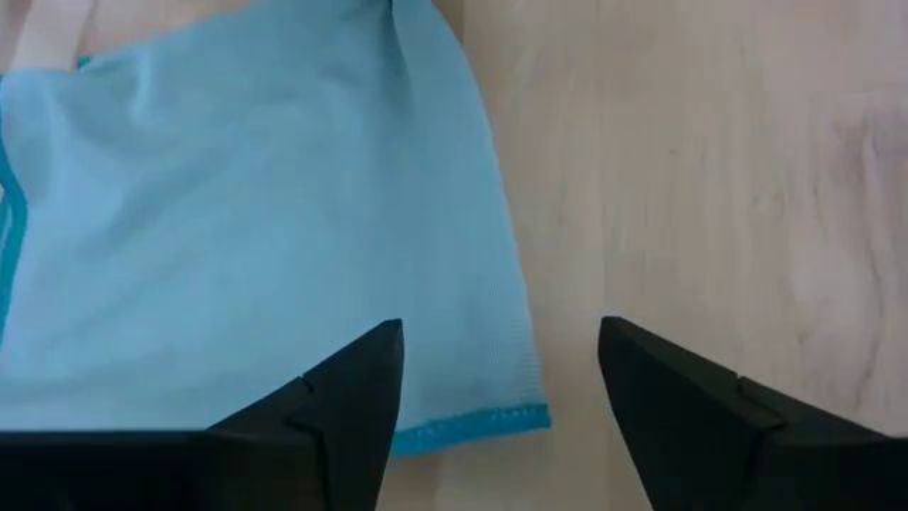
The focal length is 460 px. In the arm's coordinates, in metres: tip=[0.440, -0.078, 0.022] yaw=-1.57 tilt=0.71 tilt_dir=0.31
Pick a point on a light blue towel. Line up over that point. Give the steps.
Light blue towel: at (253, 200)
Going straight down, the gripper lands at: (516, 351)
Offset right in the image ≈ -0.099 m
Offset up in the image ≈ 0.059 m
Image right, in the arm's axes = (cos(yaw), sin(yaw)) = (cos(-1.57), sin(-1.57)) = (0.001, -1.000)
Image up, in the arm's axes = (-sin(yaw), cos(yaw)) = (1.000, 0.001)
Move = offset right × image right + offset up × image up = -0.099 × (0.001, -1.000) + 0.059 × (1.000, 0.001) = (0.059, 0.099) m
New position = tip + move = (0.440, -0.078) + (0.059, 0.099) = (0.499, 0.021) m
Length of the move = √(0.059² + 0.099²) = 0.115 m
Already lined up (within 0.02 m)? 0.115 ≥ 0.02, so no
